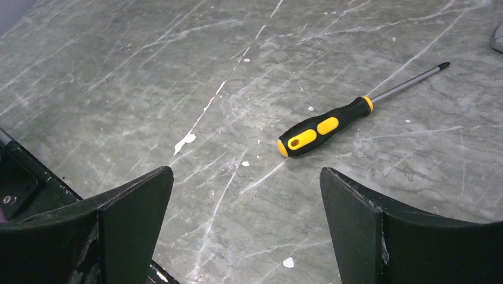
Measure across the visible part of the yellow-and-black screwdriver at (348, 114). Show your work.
Actual size: about 20.2 cm
Opposite edges: (279, 149), (449, 64)
Apparent size = sqrt((449 - 279)^2 + (149 - 64)^2) = 190 px
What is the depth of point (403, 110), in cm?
26.3
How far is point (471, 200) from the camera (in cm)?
21.9
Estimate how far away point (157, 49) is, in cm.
38.4
